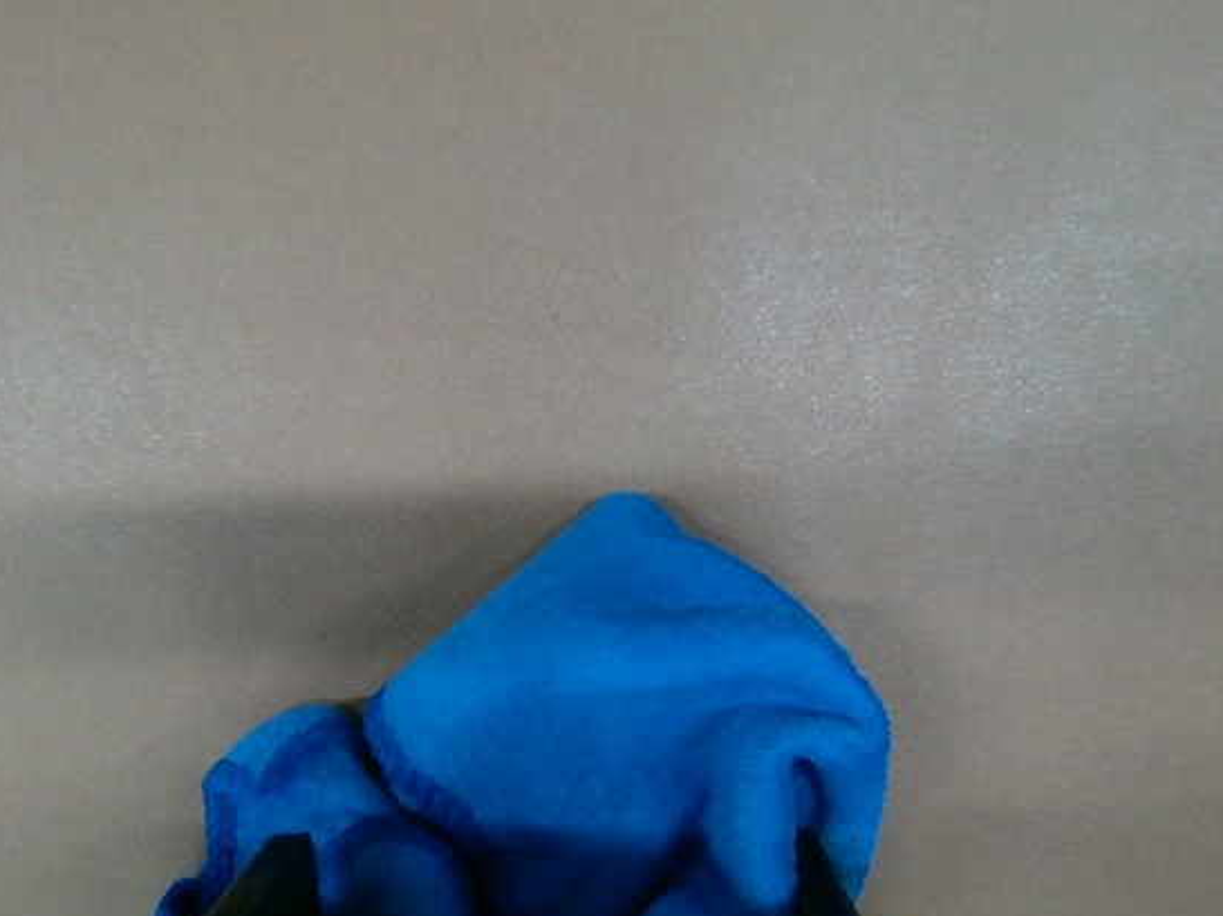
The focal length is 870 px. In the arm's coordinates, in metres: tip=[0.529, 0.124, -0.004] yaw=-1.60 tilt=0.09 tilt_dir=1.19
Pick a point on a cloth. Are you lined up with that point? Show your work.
Cloth: at (554, 818)
Going straight down, the gripper lands at: (544, 856)
Offset right in the image ≈ 0.005 m
Offset up in the image ≈ 0.018 m
Image right, in the arm's axes = (cos(yaw), sin(yaw)) = (cos(-1.60), sin(-1.60)) = (-0.029, -1.000)
Image up, in the arm's axes = (-sin(yaw), cos(yaw)) = (1.000, -0.029)
Move = offset right × image right + offset up × image up = 0.005 × (-0.029, -1.000) + 0.018 × (1.000, -0.029) = (0.018, -0.006) m
New position = tip + move = (0.529, 0.124) + (0.018, -0.006) = (0.547, 0.118) m
Length of the move = √(0.018² + (-0.006)²) = 0.019 m
Lined up (within 0.02 m)? 0.019 < 0.02, so yes
